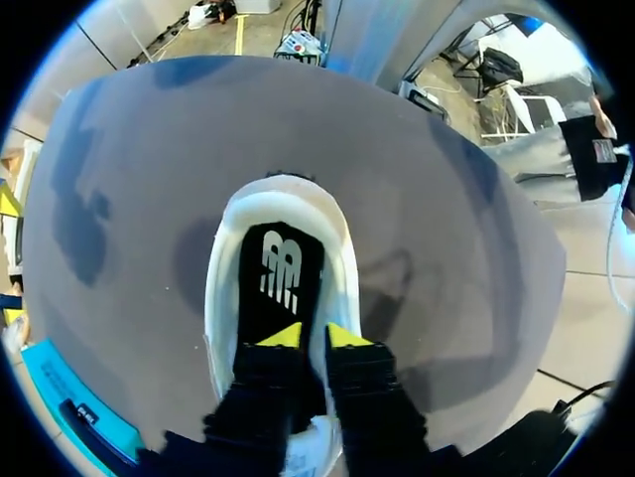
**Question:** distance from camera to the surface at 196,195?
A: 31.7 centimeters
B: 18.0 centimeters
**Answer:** B

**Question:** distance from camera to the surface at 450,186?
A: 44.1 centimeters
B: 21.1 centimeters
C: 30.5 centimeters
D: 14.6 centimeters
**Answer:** B

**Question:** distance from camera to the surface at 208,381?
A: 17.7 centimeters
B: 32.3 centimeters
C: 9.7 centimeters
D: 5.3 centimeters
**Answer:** A

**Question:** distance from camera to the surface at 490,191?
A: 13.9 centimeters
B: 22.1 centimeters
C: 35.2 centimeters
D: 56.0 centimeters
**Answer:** B

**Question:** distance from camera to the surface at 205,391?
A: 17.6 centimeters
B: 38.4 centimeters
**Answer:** A

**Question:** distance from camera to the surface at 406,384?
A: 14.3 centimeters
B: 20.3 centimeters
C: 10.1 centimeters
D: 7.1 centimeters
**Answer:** B

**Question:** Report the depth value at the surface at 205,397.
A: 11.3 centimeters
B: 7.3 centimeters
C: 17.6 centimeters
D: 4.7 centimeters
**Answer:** C

